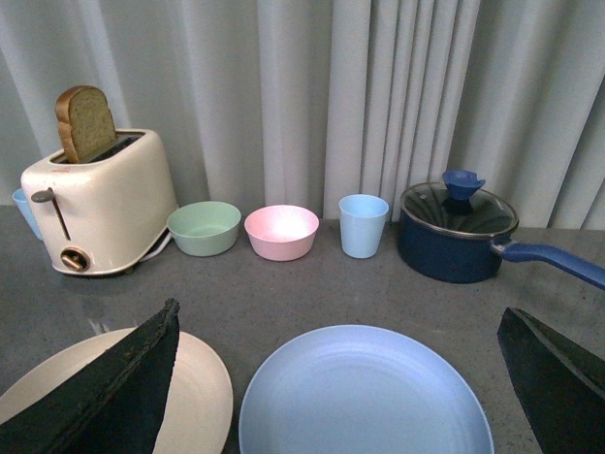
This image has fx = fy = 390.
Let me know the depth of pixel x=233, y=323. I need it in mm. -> 473
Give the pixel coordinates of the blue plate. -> x=363, y=402
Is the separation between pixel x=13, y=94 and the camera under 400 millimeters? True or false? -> False
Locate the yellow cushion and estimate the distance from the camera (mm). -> Yellow cushion not found
